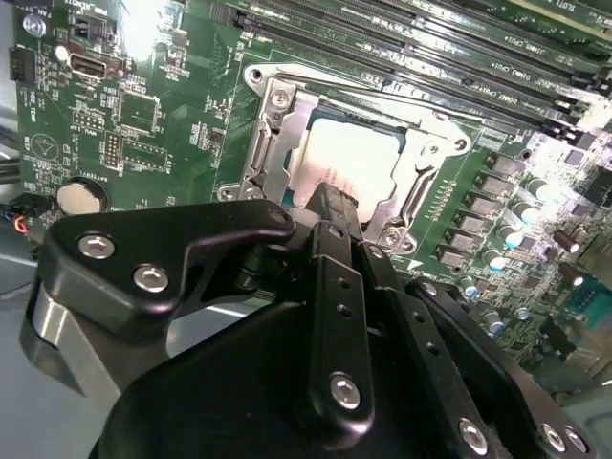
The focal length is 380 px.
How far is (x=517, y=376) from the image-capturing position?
0.095m

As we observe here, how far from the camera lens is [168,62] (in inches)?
6.17

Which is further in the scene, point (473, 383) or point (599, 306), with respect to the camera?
point (599, 306)

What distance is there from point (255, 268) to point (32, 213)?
5.16 inches

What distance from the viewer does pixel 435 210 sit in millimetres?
188

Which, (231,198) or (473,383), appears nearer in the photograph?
(473,383)

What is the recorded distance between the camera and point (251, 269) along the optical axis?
4.37 inches

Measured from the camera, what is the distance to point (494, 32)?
5.88 inches

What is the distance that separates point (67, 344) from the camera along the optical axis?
7.3 centimetres

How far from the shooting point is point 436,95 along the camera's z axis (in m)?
0.161

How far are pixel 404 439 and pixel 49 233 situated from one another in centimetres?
7.7

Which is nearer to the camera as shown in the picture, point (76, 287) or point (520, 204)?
point (76, 287)

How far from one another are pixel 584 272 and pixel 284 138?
0.572 feet

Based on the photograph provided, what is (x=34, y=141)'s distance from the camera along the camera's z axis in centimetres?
17.3

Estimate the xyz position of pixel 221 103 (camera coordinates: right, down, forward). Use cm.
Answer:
(-3.6, -5.3, 16.4)

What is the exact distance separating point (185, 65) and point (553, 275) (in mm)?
215

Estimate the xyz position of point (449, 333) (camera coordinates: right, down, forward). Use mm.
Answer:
(42, 30, 108)

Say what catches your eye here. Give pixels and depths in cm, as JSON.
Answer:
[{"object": "cpu", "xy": [346, 164], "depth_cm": 16.8}]
